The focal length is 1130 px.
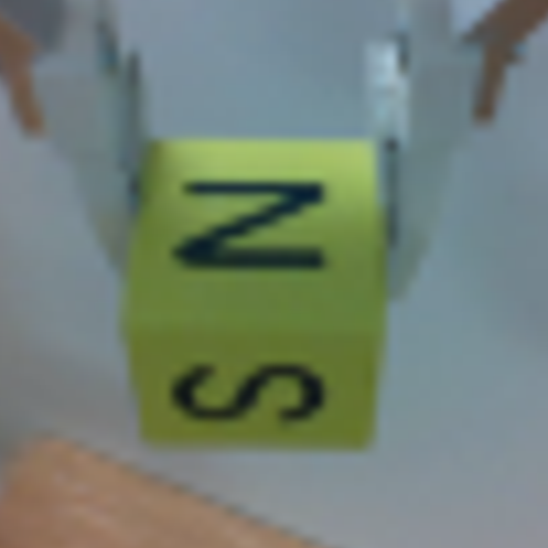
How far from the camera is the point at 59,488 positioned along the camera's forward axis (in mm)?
464

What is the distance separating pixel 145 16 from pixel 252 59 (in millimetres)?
35

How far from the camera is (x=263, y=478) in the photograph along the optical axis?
43.1 cm

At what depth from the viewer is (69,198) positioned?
382mm

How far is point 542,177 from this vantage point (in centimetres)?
28.9

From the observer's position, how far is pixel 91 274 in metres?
0.40

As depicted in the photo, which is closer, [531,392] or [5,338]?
[531,392]

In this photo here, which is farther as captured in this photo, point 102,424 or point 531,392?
point 102,424

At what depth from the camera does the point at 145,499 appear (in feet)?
1.51

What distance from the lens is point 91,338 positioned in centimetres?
42.5

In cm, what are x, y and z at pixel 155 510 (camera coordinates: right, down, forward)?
(-4.7, 9.4, 45.5)

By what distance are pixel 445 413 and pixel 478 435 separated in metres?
0.01

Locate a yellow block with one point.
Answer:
(263,284)

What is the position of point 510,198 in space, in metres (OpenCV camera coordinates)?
(0.063, -0.020, 0.299)

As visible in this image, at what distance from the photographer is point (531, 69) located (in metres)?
0.27

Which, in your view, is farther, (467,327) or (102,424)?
(102,424)

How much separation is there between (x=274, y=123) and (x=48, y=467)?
219 mm

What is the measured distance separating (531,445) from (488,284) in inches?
2.39
